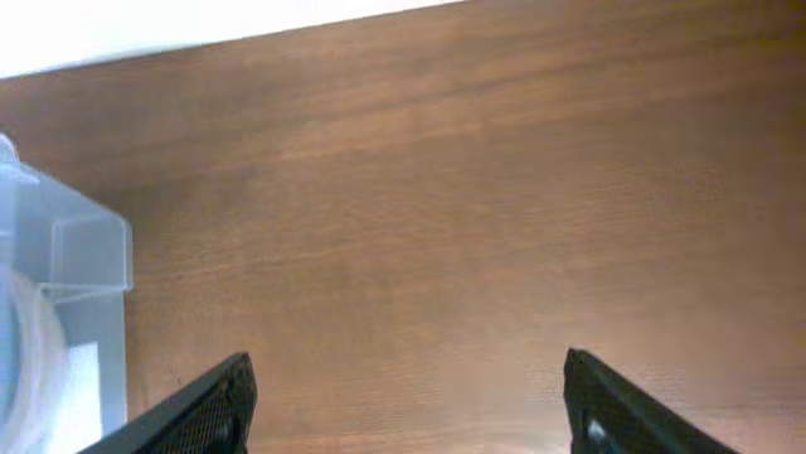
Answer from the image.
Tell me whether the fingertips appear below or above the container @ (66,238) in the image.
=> below
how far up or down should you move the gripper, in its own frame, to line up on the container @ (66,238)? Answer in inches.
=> down by 3.7 in
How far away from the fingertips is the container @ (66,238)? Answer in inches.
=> roughly 16.2 in
